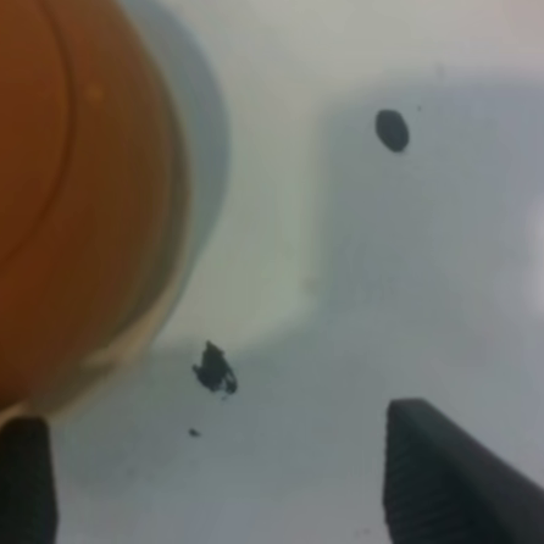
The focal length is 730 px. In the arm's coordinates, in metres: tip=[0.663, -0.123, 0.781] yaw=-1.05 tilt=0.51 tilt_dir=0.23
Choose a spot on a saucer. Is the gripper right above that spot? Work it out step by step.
Saucer: pixel (129, 344)
Going straight down, the gripper lands at: (174, 418)
Offset right in the picture ≈ -0.009 m
Offset up in the picture ≈ 0.016 m
Picture right, in the arm's axes = (cos(yaw), sin(yaw)) = (cos(-1.05), sin(-1.05)) = (0.498, -0.867)
Picture up, in the arm's axes = (-sin(yaw), cos(yaw)) = (0.867, 0.498)
Move = offset right × picture right + offset up × picture up = -0.009 × (0.498, -0.867) + 0.016 × (0.867, 0.498) = (0.009, 0.016) m
Target = tip + move = (0.663, -0.123) + (0.009, 0.016) = (0.672, -0.107) m
Length of the move = √(0.009² + 0.016²) = 0.018 m
Lined up (within 0.02 m)? 0.018 < 0.02, so yes
